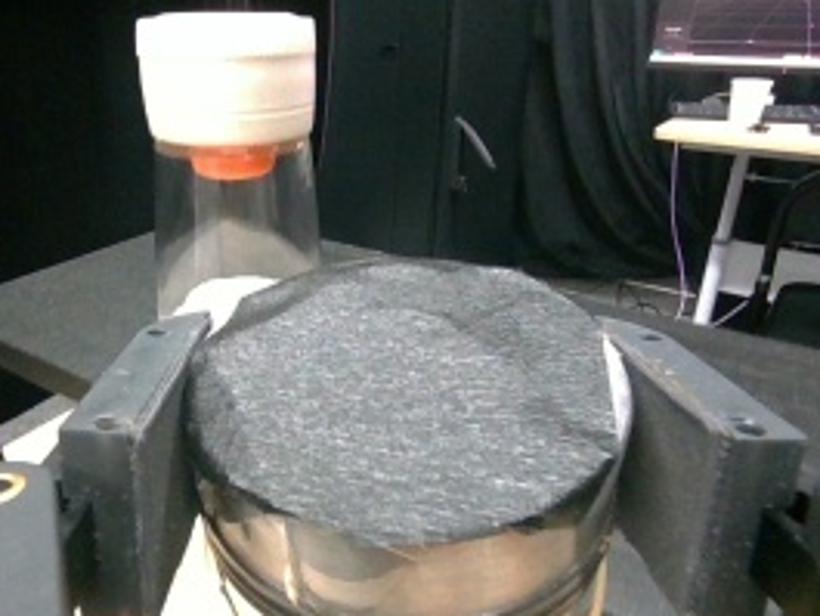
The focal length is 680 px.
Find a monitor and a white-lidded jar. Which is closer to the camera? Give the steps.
Monitor: pixel (787, 7), depth ≈ 153.8 cm
White-lidded jar: pixel (224, 60), depth ≈ 19.5 cm
Compare the depths: 19.5 < 153.8
Answer: white-lidded jar
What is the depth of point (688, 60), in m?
1.647
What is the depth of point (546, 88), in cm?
214.5
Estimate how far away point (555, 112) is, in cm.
216.1
